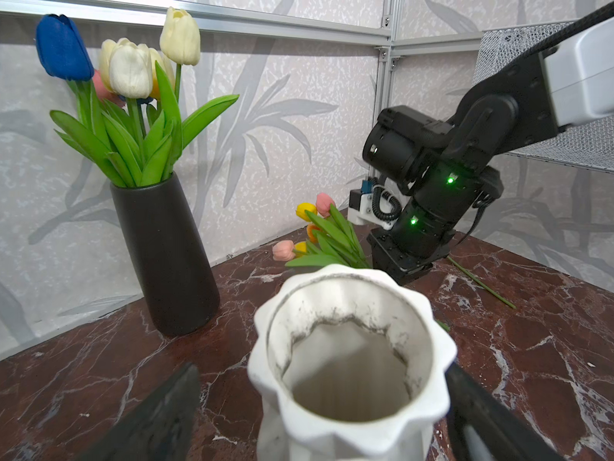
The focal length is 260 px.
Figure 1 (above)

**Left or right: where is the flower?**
Left.

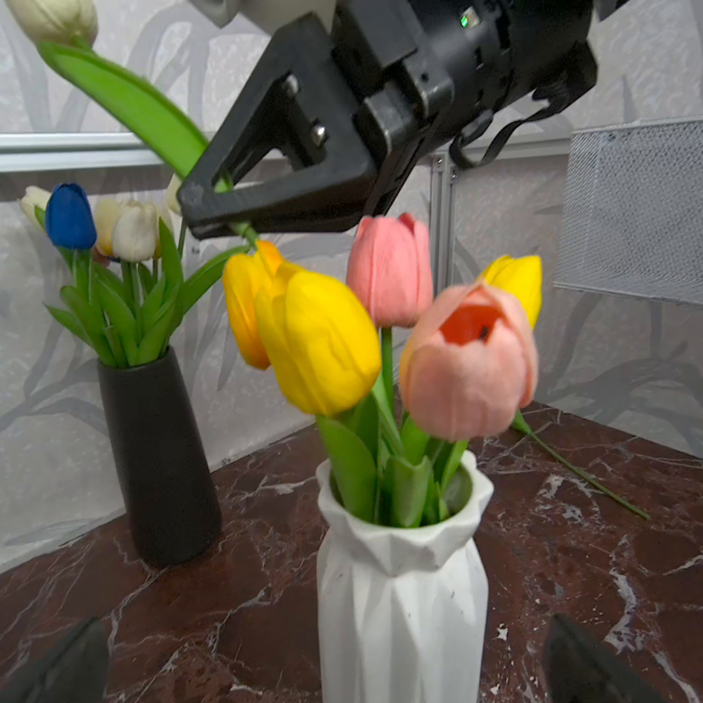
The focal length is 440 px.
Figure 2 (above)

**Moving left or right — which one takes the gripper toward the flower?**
Right.

